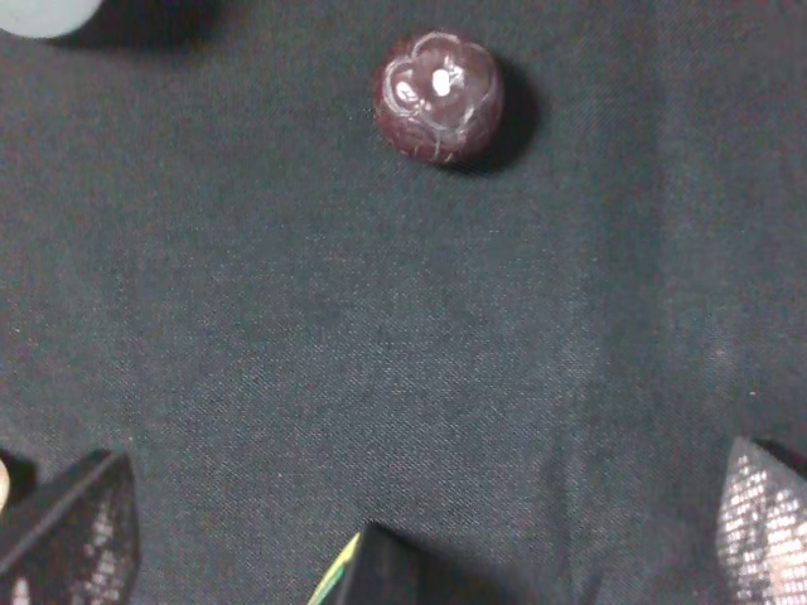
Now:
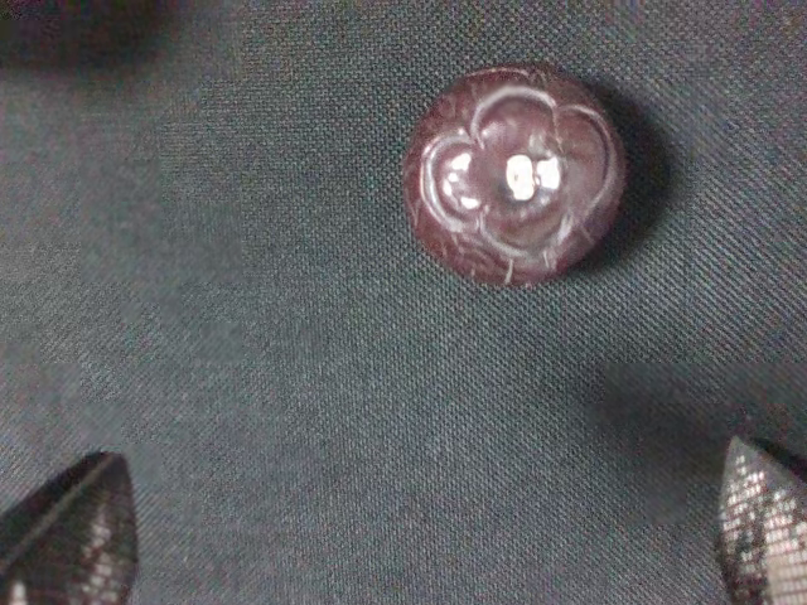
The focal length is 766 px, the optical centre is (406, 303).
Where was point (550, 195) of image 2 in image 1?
[458, 92]
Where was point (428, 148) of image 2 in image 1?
[387, 68]
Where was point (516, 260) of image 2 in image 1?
[441, 133]
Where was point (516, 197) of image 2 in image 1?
[439, 94]
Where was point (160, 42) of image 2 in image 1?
[214, 30]
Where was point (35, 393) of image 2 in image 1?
[116, 267]
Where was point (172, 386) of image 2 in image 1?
[213, 258]
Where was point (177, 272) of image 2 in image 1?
[220, 179]
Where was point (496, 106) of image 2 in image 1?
[426, 43]
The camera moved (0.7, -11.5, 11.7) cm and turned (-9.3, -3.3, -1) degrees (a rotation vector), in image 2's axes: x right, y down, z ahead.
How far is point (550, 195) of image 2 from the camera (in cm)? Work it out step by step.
Match in image 1: (458, 92)
Lens distortion: small
With the camera's turn undone = (458, 92) rotated by (9.3, 3.3, 1) degrees = (512, -50)
Shift in y = -50 - 195 = -245 px
Pixels from centre = -50 - 303 = -353 px
Depth = (focal length * move down - pixels from centre * move ahead) / shift = (766 * (-11.5) - (-353) * 11.7) / (-245) = (-8809 - (-4130.1)) / (-245) = -4678.9 / (-245) = 19.1 cm
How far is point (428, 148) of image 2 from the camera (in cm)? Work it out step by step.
Match in image 1: (387, 68)
Lens distortion: small
With the camera's turn undone = (387, 68) rotated by (9.3, 3.3, 1) degrees = (437, -77)
Shift in y = -77 - 148 = -225 px
Pixels from centre = -77 - 303 = -380 px
Depth = (focal length * move down - pixels from centre * move ahead) / shift = (766 * (-11.5) - (-380) * 11.7) / (-225) = (-8809 - (-4446)) / (-225) = -4363 / (-225) = 19.4 cm
